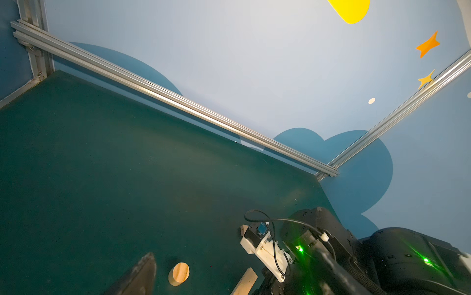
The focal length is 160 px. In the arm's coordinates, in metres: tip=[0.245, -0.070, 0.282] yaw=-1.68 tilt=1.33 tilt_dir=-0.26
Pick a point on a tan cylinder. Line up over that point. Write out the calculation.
Tan cylinder: pixel (179, 273)
Spot straight below the gripper: below the picture
Offset right in the picture ≈ 0.037 m
Offset up in the picture ≈ 0.056 m
Picture right, in the arm's axes = (cos(yaw), sin(yaw)) = (cos(-1.68), sin(-1.68)) = (-0.109, -0.994)
Picture up, in the arm's axes = (-sin(yaw), cos(yaw)) = (0.994, -0.109)
Move = offset right × picture right + offset up × picture up = 0.037 × (-0.109, -0.994) + 0.056 × (0.994, -0.109) = (0.052, -0.043) m
Goal = tip + move = (0.245, -0.070) + (0.052, -0.043) = (0.297, -0.113) m
Length of the move = √(0.052² + (-0.043)²) = 0.067 m
Lined up before the move (within 0.02 m)? 0.067 ≥ 0.02, so no
